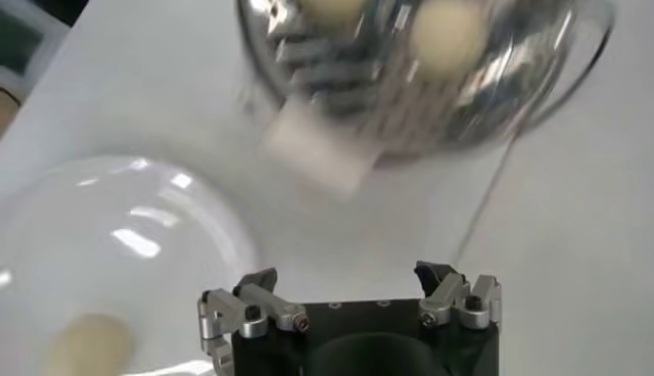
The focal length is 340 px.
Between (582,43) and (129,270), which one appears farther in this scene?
(582,43)

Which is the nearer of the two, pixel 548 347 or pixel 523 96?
pixel 523 96

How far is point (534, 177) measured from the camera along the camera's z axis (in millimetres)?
579

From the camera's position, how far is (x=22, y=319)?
15.16 inches

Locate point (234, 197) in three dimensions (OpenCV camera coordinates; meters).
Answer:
(-0.127, 0.004, 0.450)

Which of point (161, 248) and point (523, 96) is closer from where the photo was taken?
point (523, 96)

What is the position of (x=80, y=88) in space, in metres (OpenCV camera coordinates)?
(-0.297, -0.126, 0.396)

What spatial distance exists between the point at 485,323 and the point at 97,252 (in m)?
0.433

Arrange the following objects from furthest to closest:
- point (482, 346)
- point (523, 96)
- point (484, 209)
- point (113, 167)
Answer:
point (484, 209), point (113, 167), point (523, 96), point (482, 346)

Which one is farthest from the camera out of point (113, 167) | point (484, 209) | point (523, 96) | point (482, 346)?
point (484, 209)

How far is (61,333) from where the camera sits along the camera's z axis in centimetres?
39.6

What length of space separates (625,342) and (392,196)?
0.574m

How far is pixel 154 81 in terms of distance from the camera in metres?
0.418

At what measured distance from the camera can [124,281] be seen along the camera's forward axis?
413 millimetres

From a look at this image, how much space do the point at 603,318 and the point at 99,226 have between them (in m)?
0.852

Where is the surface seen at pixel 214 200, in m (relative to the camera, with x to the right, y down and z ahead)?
(-0.147, 0.008, 0.427)

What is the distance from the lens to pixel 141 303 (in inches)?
16.52

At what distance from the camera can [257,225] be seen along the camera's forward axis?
1.510 ft

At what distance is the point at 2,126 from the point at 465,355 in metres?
1.309

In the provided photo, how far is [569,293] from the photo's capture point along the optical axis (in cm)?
60.8

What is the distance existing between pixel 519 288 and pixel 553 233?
0.389ft

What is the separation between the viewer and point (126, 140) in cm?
41.1

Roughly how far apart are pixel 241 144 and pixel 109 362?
1.038ft
